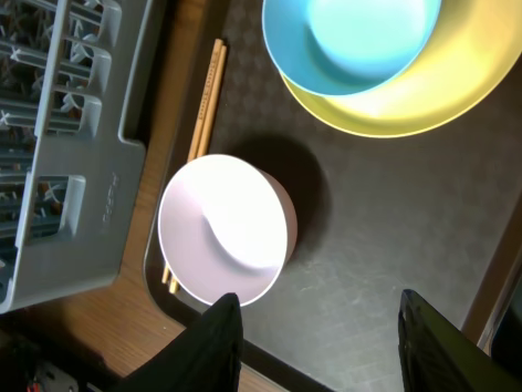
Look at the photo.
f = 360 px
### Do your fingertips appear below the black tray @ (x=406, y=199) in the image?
Yes.

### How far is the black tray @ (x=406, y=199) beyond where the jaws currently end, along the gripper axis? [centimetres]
Roughly 17.3 cm ahead of the tips.

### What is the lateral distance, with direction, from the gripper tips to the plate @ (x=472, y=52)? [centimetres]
About 10.7 cm to the right.

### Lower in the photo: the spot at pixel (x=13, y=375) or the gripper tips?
In the photo, the spot at pixel (x=13, y=375) appears lower than the gripper tips.

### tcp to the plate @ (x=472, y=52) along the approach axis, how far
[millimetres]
The plate @ (x=472, y=52): 189 mm.

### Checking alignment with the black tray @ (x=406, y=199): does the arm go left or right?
Right, that's it.

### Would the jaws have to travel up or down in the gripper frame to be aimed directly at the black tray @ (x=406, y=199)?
The gripper should go down.

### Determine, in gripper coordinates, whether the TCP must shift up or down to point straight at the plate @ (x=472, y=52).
The gripper should go up.

